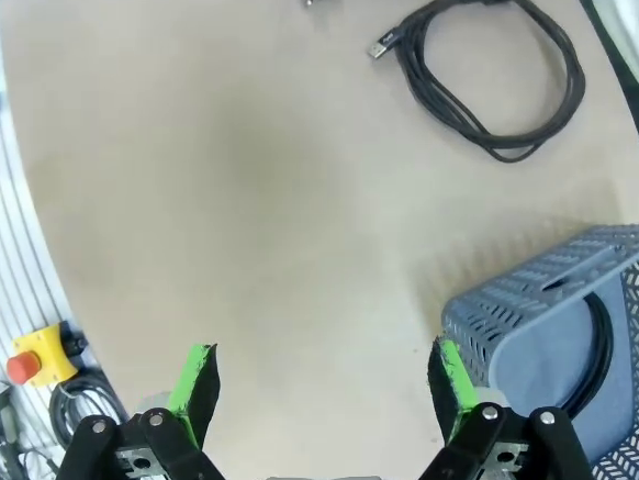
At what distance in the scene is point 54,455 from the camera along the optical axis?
462mm

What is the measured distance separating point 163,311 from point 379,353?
0.189 metres

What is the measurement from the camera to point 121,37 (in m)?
0.305

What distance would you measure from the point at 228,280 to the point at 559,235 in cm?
29.7

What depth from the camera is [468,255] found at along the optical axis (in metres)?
0.322

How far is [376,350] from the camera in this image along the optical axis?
0.327 meters

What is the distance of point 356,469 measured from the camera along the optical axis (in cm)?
33.5

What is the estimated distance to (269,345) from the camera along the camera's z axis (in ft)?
1.068

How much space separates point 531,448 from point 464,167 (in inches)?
10.65

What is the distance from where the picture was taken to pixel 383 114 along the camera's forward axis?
0.312m

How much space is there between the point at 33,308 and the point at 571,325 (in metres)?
0.652

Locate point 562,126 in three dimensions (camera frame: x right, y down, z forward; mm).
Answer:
(211, -99, 292)

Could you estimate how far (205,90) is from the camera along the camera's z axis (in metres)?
0.310

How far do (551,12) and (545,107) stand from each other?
10.9 cm

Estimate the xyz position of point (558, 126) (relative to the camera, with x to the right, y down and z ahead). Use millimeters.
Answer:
(206, -98, 292)

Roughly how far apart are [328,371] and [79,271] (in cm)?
24.3

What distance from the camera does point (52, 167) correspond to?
31.2cm

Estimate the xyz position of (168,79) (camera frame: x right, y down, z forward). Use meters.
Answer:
(-0.131, -0.138, 0.308)
